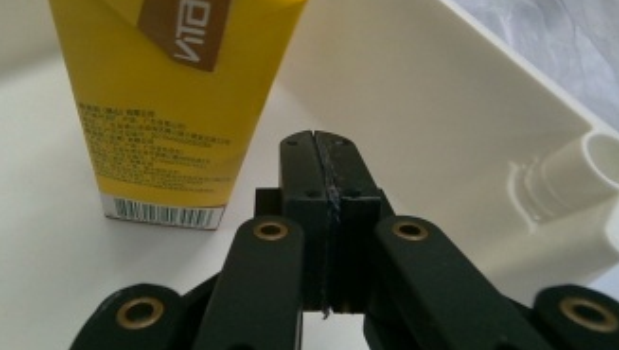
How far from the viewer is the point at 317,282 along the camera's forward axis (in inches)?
3.26

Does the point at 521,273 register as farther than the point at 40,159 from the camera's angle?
No

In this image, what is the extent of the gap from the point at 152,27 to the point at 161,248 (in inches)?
3.68

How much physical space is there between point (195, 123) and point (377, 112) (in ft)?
0.280

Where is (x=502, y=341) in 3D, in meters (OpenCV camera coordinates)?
(0.023, 0.020, 0.053)

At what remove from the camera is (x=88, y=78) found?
8.3 centimetres

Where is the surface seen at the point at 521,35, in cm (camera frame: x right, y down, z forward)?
(10.4, -6.9, 20.9)

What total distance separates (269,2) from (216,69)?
0.75 inches

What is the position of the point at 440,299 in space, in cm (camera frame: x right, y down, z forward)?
(1.8, 1.7, 5.9)

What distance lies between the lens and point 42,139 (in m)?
0.147

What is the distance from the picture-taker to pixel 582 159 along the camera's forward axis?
4.41 inches

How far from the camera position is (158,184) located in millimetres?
121

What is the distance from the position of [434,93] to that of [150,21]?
0.100 m

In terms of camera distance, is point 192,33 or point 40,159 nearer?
point 192,33

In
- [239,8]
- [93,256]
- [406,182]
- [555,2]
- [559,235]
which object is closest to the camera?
[239,8]

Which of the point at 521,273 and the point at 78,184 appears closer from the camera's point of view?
the point at 521,273

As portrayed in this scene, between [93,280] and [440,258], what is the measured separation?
0.116m

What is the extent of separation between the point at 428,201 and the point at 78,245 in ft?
0.430

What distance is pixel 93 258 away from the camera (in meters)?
0.136

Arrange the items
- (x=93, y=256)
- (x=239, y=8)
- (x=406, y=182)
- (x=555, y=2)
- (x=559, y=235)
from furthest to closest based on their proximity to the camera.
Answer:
(x=555, y=2)
(x=406, y=182)
(x=93, y=256)
(x=559, y=235)
(x=239, y=8)

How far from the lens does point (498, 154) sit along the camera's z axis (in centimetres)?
13.5

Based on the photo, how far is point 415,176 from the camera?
0.166 meters

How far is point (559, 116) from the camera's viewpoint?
11.9 centimetres
